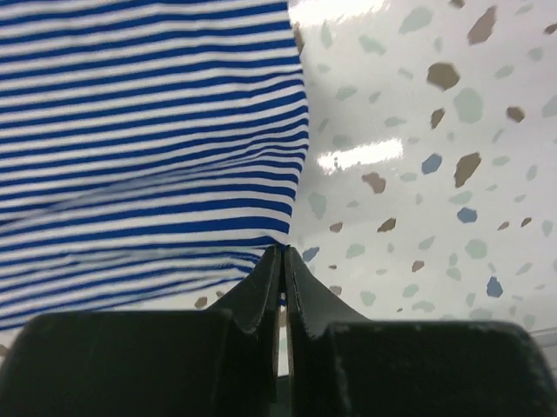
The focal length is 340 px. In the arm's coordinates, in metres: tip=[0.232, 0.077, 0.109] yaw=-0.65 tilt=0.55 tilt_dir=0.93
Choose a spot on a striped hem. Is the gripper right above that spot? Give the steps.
Striped hem: pixel (148, 130)
Going straight down, the gripper lands at: (284, 193)
Gap right in the image: about -0.090 m
Gap up in the image: about 0.044 m
Image right, in the arm's axes = (cos(yaw), sin(yaw)) = (cos(-0.65), sin(-0.65)) = (0.796, -0.605)
Image up, in the arm's axes = (-sin(yaw), cos(yaw)) = (0.605, 0.796)
Move = gap right * image right + gap up * image up = -0.090 * (0.796, -0.605) + 0.044 * (0.605, 0.796) = (-0.045, 0.089) m
New position = tip + move = (0.232, 0.077) + (-0.045, 0.089) = (0.187, 0.166) m
Distance to move = sqrt((-0.045)^2 + 0.089^2) = 0.100 m
Lined up (within 0.02 m)? 0.100 >= 0.02, so no
